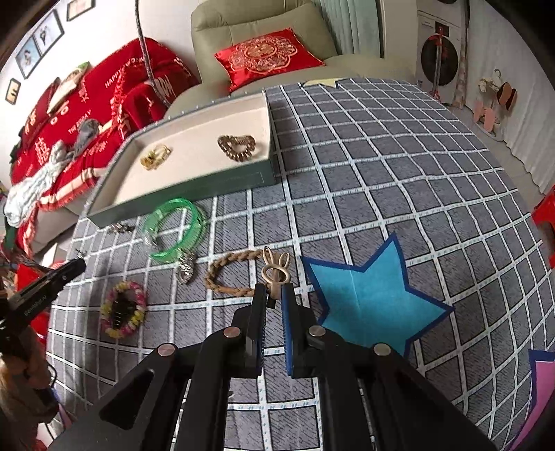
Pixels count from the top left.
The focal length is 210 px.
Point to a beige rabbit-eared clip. 276,272
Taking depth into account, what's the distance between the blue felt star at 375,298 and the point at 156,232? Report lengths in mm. approximately 231 millimeters
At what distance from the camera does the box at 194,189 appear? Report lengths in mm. approximately 217 millimeters
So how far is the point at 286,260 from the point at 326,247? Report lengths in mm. approximately 41 millimeters
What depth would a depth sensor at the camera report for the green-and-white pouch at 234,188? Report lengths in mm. not in view
